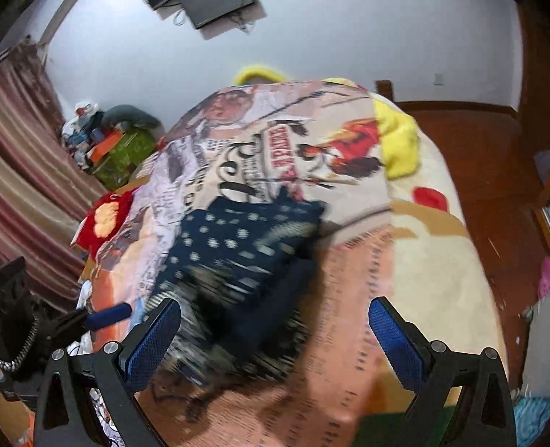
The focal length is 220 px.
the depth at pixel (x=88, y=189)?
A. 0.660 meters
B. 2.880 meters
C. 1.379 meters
C
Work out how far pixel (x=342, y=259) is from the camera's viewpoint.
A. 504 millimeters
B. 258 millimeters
B
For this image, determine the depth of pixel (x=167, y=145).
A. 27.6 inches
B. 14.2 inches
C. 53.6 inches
A
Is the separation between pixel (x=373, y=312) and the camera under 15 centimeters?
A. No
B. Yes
B
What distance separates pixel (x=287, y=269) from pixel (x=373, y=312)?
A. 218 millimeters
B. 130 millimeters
B
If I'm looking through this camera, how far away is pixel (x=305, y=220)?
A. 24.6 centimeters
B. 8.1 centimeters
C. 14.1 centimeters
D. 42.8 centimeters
A
